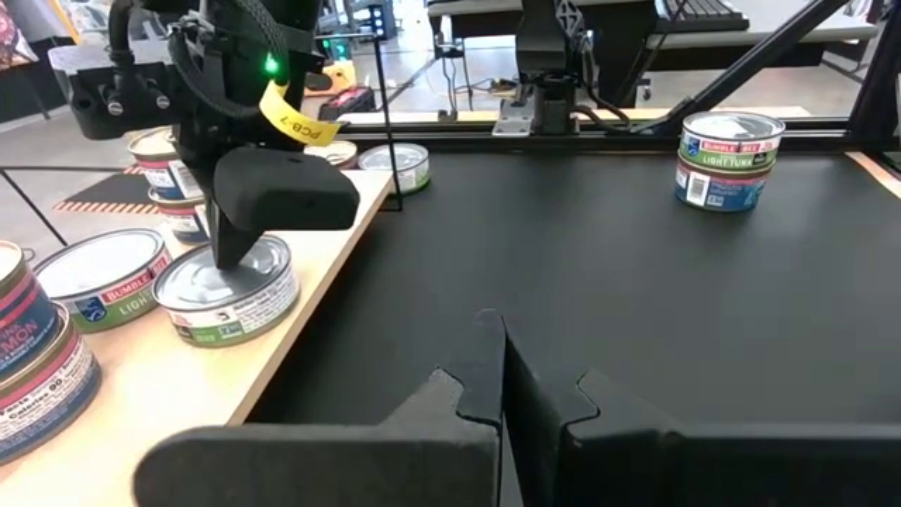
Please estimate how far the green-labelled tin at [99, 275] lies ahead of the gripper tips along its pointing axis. Roughly 7.2 in.
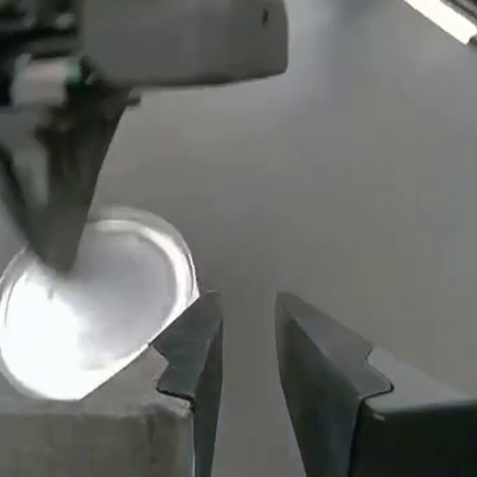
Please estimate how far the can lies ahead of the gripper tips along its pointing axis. Roughly 2.6 in.
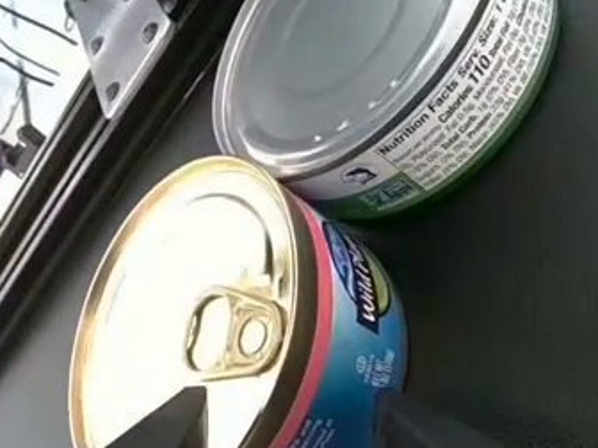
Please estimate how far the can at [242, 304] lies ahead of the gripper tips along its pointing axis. Roughly 0.4 in.
